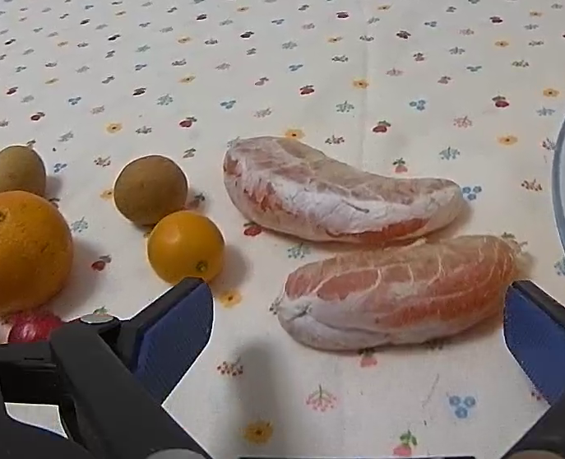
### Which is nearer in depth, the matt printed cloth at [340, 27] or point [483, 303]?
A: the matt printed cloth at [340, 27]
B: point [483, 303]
B

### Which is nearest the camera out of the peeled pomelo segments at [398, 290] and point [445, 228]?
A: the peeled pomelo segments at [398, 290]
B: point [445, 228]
A

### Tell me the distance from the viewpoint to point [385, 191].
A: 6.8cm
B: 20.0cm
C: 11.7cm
B

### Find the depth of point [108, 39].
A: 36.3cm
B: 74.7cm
A

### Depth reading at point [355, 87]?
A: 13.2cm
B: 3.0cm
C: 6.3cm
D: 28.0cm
D

